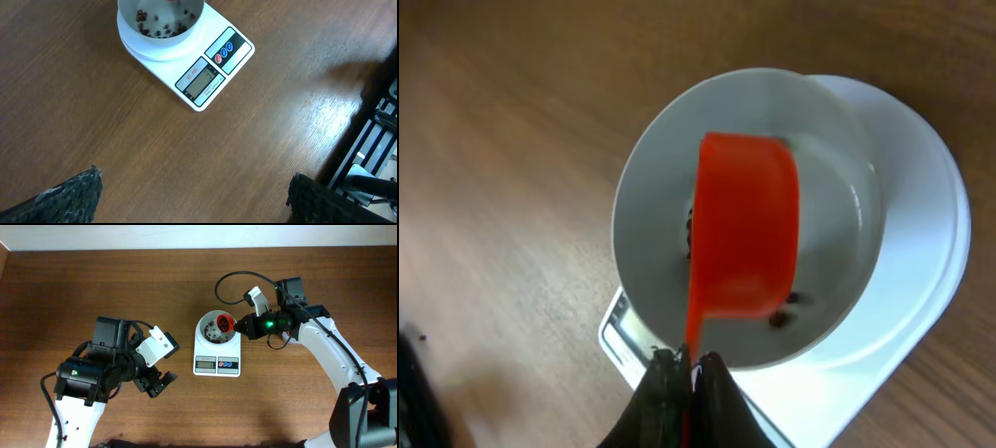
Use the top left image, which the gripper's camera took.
**How far is the display near [200, 81] from me, looking through this camera?
(A) 15.9 centimetres (B) 68.4 centimetres (C) 33.0 centimetres**
C

**Distance from the point at [376, 57] to the display near [200, 81]?
(A) 18.8 centimetres (B) 5.8 centimetres (C) 10.4 centimetres (D) 33.9 centimetres**
D

**What's the range from the camera to the point at [20, 160]?
(A) 20.8 centimetres (B) 31.7 centimetres**
B

**What's the distance from my viewpoint to the point at [133, 55]?
(A) 123.8 centimetres (B) 16.7 centimetres (C) 63.5 centimetres (D) 32.6 centimetres**
D

**Measure the point at [20, 160] to the point at [81, 96], straight line.
(A) 8.0 centimetres (B) 13.6 centimetres**
B

**What's the camera's distance to the point at [81, 96]?
(A) 33.7 centimetres (B) 55.7 centimetres**
A

